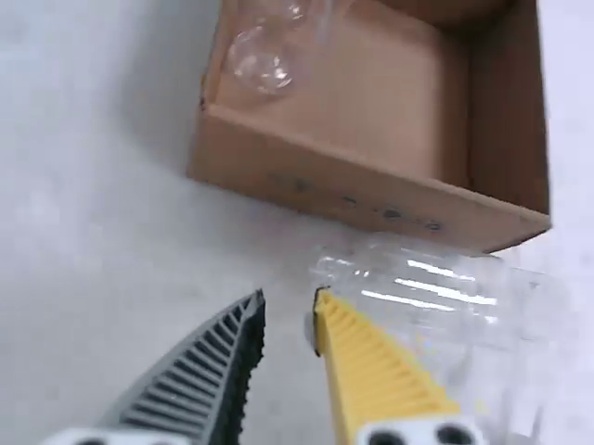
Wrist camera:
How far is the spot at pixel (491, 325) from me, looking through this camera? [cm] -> approx. 21.1 cm
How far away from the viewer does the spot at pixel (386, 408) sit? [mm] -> approx. 85 mm
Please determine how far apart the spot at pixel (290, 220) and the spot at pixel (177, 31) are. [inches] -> approx. 4.3 in
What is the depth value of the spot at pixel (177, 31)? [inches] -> approx. 8.1 in
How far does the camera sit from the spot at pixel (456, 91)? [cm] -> approx. 25.4 cm
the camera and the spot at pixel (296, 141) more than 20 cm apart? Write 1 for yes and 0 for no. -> 0
